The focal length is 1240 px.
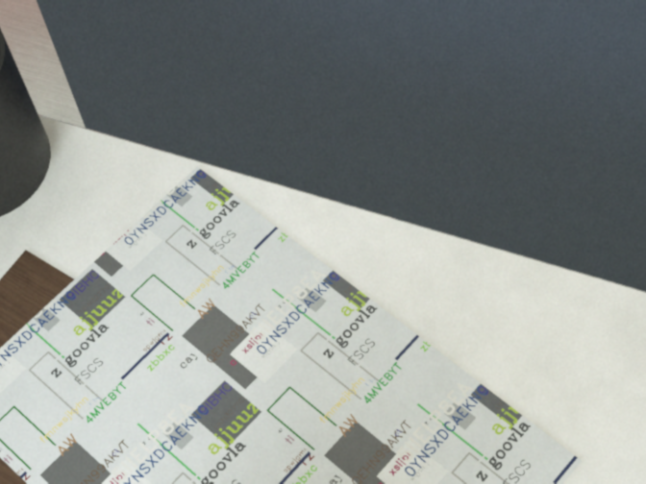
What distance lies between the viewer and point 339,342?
0.720m

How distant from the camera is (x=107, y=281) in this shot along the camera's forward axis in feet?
2.453

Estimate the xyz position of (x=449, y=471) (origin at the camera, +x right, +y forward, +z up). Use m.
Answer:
(0.069, 0.679, -0.126)

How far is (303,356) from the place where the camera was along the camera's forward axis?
0.717 m

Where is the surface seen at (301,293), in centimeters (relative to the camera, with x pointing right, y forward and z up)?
(-1.3, 73.7, -3.1)

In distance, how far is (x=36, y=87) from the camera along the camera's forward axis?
174.9 cm

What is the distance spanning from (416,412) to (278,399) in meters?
0.079

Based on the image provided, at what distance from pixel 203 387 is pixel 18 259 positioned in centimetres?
14.6

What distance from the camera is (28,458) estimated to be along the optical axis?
27.38 inches

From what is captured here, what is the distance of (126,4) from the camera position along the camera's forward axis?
1.238 metres

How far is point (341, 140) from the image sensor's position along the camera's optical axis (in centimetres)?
131.1

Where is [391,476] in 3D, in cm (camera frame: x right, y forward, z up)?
(3.8, 68.0, -12.9)

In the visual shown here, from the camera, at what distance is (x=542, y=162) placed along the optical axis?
1.213 m

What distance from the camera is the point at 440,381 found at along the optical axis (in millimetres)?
705

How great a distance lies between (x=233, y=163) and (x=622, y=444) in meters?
0.828

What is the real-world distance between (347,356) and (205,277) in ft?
0.331
